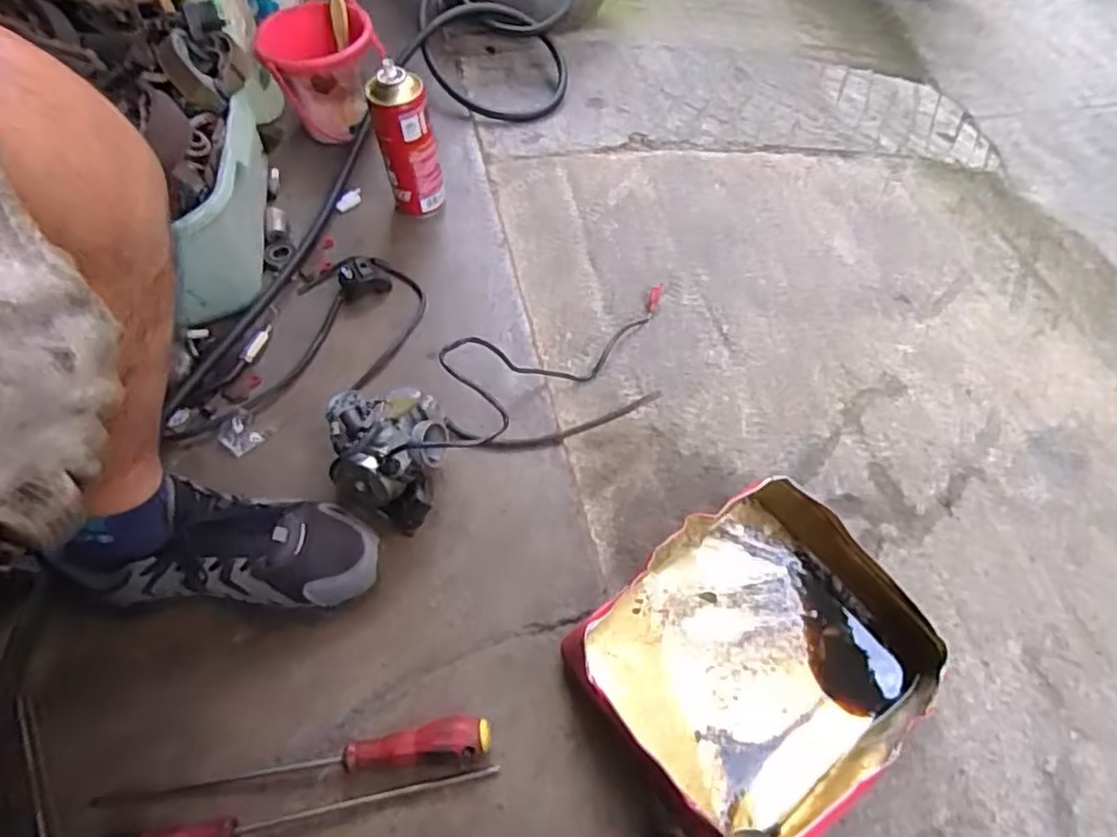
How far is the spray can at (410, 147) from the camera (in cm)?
82.0
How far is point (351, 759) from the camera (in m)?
0.52
